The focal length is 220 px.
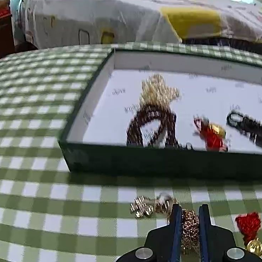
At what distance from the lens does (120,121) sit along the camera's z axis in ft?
0.77

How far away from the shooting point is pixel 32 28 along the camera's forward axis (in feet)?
4.61

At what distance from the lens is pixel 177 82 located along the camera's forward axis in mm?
303

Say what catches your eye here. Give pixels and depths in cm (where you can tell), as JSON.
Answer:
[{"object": "gold chain", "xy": [189, 230]}, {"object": "checked tablecloth", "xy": [13, 212], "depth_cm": 15.5}]

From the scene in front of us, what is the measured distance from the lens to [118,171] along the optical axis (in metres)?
0.18

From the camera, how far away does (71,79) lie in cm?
32.2

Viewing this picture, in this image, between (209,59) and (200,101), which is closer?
(200,101)

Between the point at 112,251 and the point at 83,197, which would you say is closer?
the point at 112,251

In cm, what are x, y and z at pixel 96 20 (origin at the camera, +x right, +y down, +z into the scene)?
(-13.9, -37.7, 68.4)

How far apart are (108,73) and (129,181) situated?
0.596 feet

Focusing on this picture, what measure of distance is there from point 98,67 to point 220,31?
488 millimetres

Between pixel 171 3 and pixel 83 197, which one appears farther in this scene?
pixel 171 3

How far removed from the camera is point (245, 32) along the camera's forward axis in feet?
2.22

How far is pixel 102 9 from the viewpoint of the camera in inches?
25.42

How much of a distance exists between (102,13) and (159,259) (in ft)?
2.41

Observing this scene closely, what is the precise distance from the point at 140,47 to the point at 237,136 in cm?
31.5

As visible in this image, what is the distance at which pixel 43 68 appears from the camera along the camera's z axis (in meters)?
0.36

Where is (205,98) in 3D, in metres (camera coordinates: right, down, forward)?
(0.094, -0.043, 0.269)
